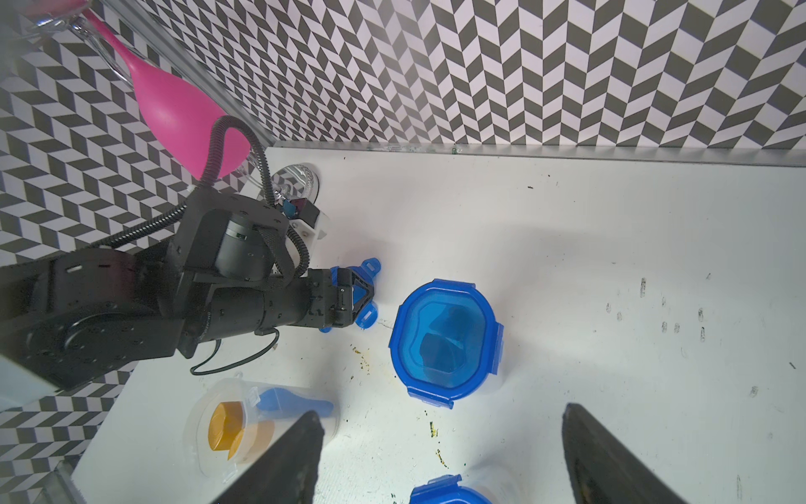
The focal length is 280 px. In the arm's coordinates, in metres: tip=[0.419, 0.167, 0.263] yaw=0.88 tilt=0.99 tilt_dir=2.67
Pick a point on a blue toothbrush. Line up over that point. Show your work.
Blue toothbrush: at (293, 403)
Spot straight below the gripper: (499, 427)
Gap right in the image ~ -0.215 m
Gap up in the image ~ 0.017 m
Image right, in the arm's axes = (cos(yaw), sin(yaw)) = (cos(0.88), sin(0.88)) = (0.637, 0.771)
Image up, in the arm's axes = (-sin(yaw), cos(yaw)) = (-0.771, 0.637)
Move = gap right * image right + gap up * image up = -0.215 * (0.637, 0.771) + 0.017 * (-0.771, 0.637) = (-0.150, -0.155) m
New position = tip + move = (0.419, 0.167) + (-0.150, -0.155) = (0.269, 0.012) m
Distance to move = sqrt((-0.150)**2 + (-0.155)**2) = 0.216 m
Lined up already (within 0.02 m)? 0.216 >= 0.02, so no
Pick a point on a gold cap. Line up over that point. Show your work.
Gold cap: at (224, 429)
Spot straight below the gripper: (499, 427)
Gap right in the image ~ -0.261 m
Gap up in the image ~ -0.007 m
Image right, in the arm's axes = (cos(yaw), sin(yaw)) = (cos(0.88), sin(0.88)) = (0.637, 0.771)
Image up, in the arm's axes = (-sin(yaw), cos(yaw)) = (-0.771, 0.637)
Move = gap right * image right + gap up * image up = -0.261 * (0.637, 0.771) + (-0.007) * (-0.771, 0.637) = (-0.161, -0.206) m
New position = tip + move = (0.419, 0.167) + (-0.161, -0.206) = (0.258, -0.039) m
Distance to move = sqrt((-0.161)**2 + (-0.206)**2) = 0.261 m
Lined up already (within 0.02 m)? 0.261 >= 0.02, so no
